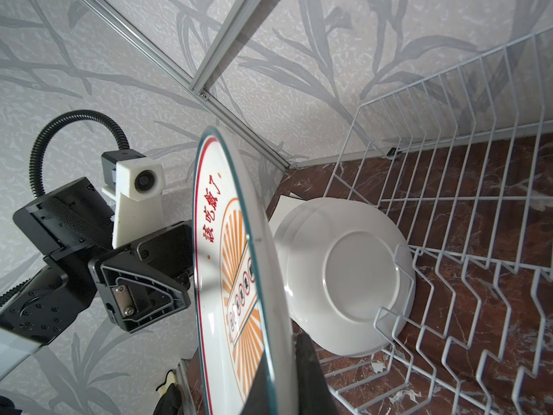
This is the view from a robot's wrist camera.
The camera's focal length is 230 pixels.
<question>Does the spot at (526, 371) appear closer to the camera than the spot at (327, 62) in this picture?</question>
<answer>yep</answer>
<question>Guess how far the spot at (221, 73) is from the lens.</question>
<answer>25.5 inches</answer>
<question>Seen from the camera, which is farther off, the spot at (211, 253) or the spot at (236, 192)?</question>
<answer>the spot at (211, 253)</answer>
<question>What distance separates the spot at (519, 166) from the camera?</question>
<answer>12.4 inches</answer>
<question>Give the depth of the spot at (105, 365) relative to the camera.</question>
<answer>27.0 inches</answer>
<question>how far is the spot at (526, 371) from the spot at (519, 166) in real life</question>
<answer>9.6 inches</answer>
